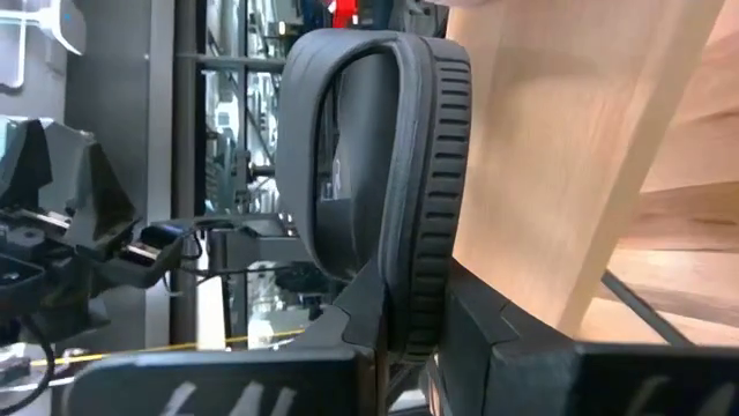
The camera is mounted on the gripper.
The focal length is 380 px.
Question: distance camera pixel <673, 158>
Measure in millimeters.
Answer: Pixel <673, 158> has a depth from the camera of 267 millimeters.

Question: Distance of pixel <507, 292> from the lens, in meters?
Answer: Pixel <507, 292> appears at a camera distance of 0.205 meters.

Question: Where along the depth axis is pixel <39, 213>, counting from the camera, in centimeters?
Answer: Relative to the camera, pixel <39, 213> sits at a depth of 31.0 centimeters.

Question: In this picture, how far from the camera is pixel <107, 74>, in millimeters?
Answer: Pixel <107, 74> lies at roughly 3309 millimeters from the camera.

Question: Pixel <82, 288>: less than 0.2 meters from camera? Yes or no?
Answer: no

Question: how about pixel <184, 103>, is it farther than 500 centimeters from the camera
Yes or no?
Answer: no

